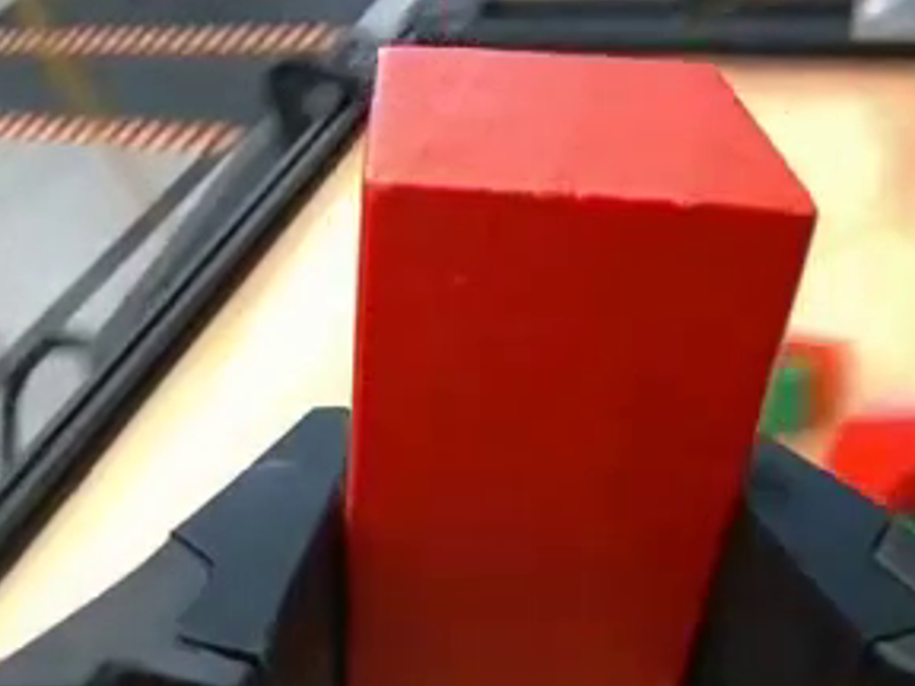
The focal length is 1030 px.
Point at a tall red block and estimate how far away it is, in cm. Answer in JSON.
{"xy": [586, 201], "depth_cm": 6.6}
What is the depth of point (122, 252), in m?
2.24
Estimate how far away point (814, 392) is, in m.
0.39
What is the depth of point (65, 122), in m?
2.87
